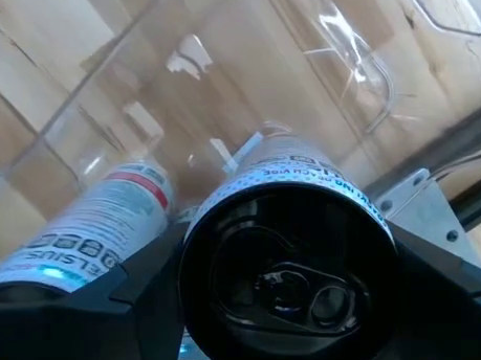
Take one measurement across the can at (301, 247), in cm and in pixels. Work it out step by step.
Physical size ≈ 5.2 cm
Opposite edges: (184, 247), (395, 247)
Size in the image = 395 - 184 = 211 px
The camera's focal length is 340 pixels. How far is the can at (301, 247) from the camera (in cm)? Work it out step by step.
Depth = focal length · physical size / size in the image = 340 · 5.2 / 211 = 8.4 cm
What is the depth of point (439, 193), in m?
0.261
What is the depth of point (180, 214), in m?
0.251
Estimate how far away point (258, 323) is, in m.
0.088
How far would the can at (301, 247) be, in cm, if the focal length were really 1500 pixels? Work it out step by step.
Depth = focal length · physical size / size in the image = 1500 · 5.2 / 211 = 37.0 cm
